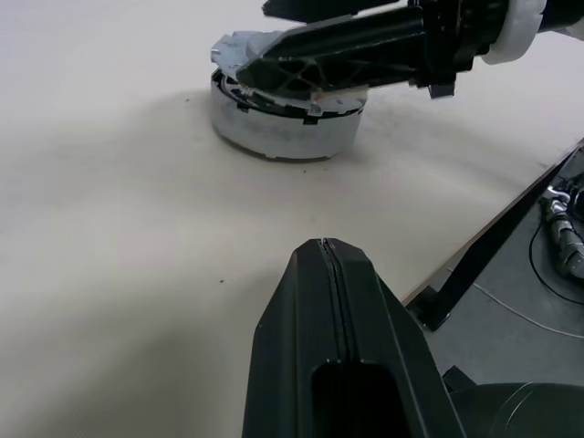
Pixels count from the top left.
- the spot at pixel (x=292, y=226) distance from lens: 15.7 cm
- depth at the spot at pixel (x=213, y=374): 10.4 cm
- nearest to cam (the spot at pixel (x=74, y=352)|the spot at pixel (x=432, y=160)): The spot at pixel (x=74, y=352)
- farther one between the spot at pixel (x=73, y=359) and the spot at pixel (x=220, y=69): The spot at pixel (x=220, y=69)
